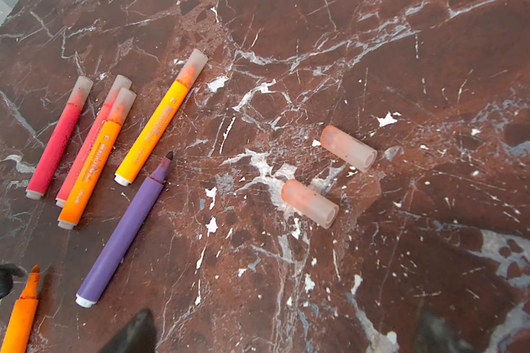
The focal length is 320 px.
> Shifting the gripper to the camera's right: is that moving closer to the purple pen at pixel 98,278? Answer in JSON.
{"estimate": "no"}
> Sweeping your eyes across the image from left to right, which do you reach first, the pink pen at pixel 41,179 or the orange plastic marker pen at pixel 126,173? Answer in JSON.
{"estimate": "the pink pen"}
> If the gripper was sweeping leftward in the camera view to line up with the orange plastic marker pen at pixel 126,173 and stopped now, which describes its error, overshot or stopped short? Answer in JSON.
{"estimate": "stopped short"}
